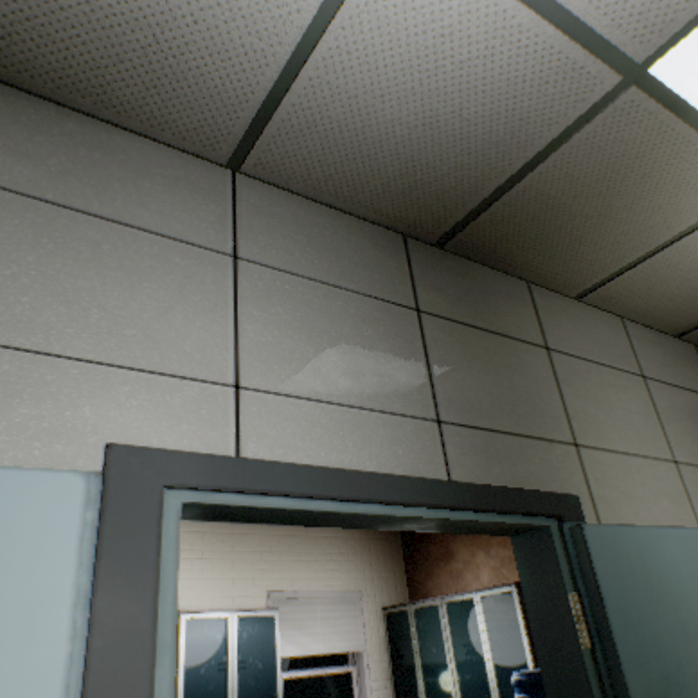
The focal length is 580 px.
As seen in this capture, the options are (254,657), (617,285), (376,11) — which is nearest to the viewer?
(376,11)

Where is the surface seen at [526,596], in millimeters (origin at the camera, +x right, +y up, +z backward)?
(688, -968, -2263)

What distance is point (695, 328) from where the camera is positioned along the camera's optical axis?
3.65 m

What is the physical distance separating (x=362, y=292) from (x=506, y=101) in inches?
32.2

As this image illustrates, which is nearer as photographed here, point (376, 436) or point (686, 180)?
point (376, 436)

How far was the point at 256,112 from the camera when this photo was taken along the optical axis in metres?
1.91

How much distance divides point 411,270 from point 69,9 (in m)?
1.50

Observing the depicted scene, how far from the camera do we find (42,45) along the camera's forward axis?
1628 mm

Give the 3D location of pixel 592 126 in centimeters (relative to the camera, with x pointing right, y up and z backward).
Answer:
(87, 79, -213)

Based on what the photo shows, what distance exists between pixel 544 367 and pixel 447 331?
0.60m

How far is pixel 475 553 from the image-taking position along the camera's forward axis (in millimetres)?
6953

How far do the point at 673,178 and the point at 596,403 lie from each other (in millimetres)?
1055

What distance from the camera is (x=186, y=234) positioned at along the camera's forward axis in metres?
1.87

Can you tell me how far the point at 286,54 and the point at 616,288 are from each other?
2.18 m

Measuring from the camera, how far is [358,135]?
2043mm

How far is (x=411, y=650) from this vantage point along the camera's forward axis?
22.1 feet

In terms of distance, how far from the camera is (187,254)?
1.84m

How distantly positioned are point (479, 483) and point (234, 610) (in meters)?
4.57

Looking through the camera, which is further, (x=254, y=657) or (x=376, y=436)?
(x=254, y=657)

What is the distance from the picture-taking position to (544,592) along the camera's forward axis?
220 centimetres

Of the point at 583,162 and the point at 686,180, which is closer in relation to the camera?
the point at 583,162

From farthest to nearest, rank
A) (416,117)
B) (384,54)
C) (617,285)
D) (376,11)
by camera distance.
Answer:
(617,285)
(416,117)
(384,54)
(376,11)

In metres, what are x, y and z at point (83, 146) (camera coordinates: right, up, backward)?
(-0.84, 0.64, -1.80)
